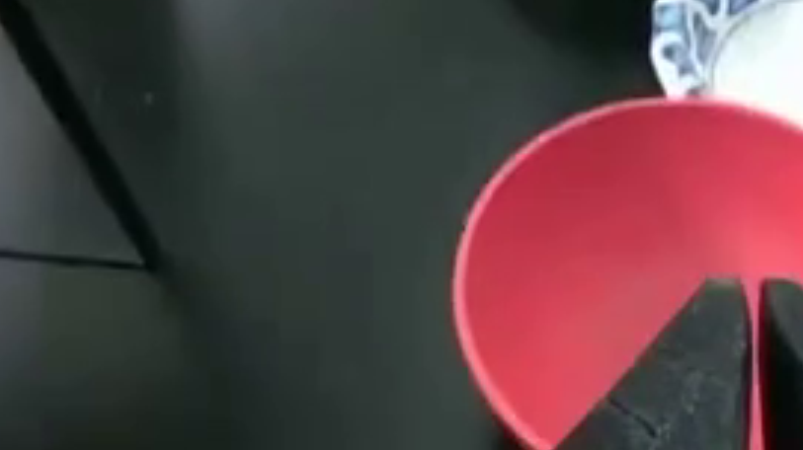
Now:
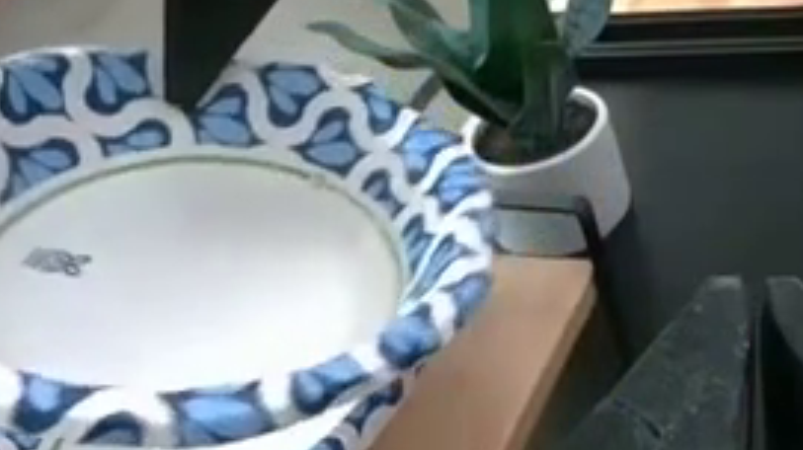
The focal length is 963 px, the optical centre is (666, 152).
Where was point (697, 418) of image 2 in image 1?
on the gripper
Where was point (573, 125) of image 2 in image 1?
out of view
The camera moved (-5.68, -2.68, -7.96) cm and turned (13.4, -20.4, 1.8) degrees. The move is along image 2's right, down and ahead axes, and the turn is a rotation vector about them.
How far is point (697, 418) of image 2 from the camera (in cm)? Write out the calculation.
Match in image 1: it moves with the camera, so can't triangulate
Depth by eye ~ 7.1 cm
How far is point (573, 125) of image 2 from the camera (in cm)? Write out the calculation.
Match in image 1: out of view, so can't triangulate
Depth by eye ~ 63.9 cm
